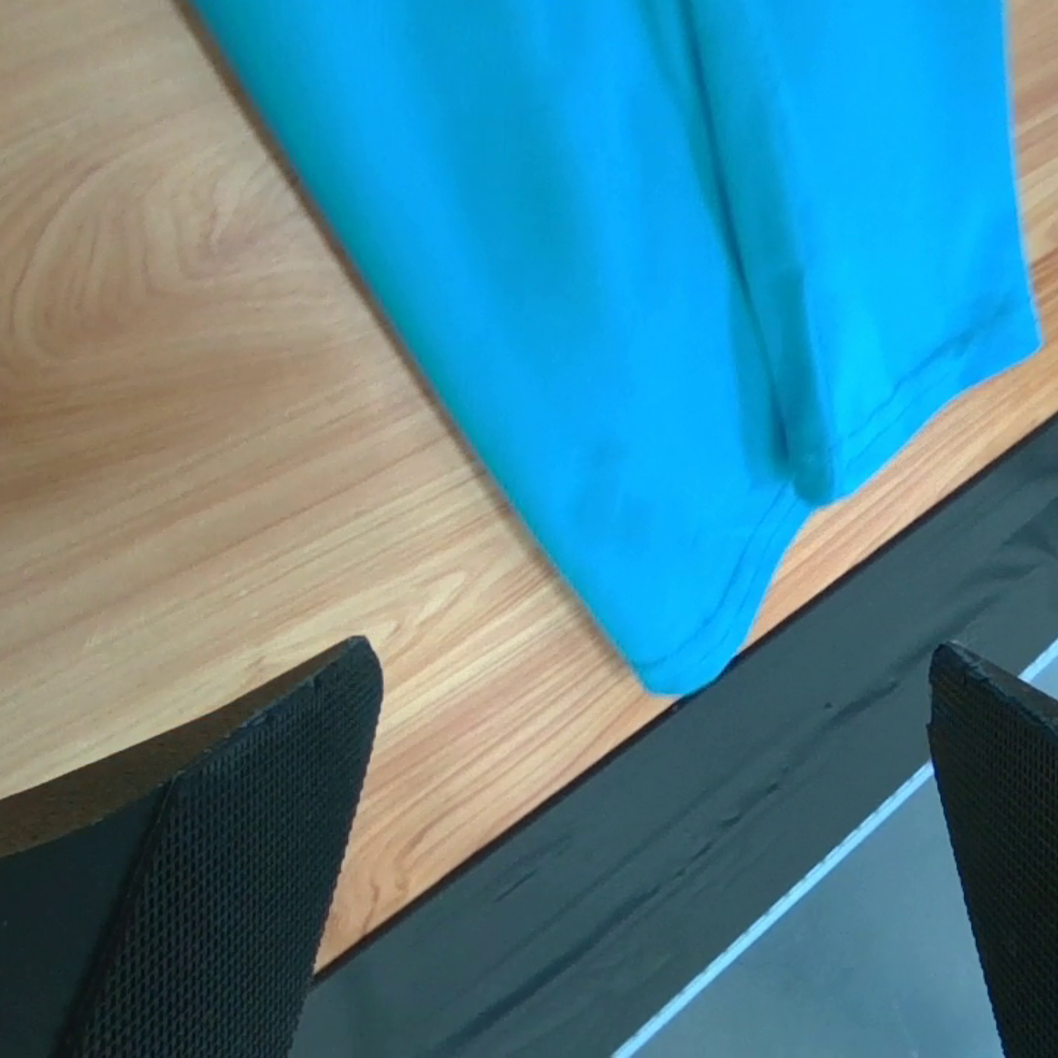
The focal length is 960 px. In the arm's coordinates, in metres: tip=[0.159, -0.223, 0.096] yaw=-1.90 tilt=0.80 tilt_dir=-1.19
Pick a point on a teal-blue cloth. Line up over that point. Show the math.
Teal-blue cloth: pixel (664, 200)
Going straight down, the gripper lands at: (404, 498)
Gap right in the image: about 0.070 m
Gap up in the image: about 0.062 m
Image right, in the arm's axes = (cos(yaw), sin(yaw)) = (cos(-1.90), sin(-1.90)) = (-0.323, -0.946)
Image up, in the arm's axes = (-sin(yaw), cos(yaw)) = (0.946, -0.323)
Move = gap right * image right + gap up * image up = 0.070 * (-0.323, -0.946) + 0.062 * (0.946, -0.323) = (0.036, -0.086) m
New position = tip + move = (0.159, -0.223) + (0.036, -0.086) = (0.195, -0.309) m
Length of the move = sqrt(0.036^2 + (-0.086)^2) = 0.093 m
Already lined up (within 0.02 m)? 0.093 >= 0.02, so no
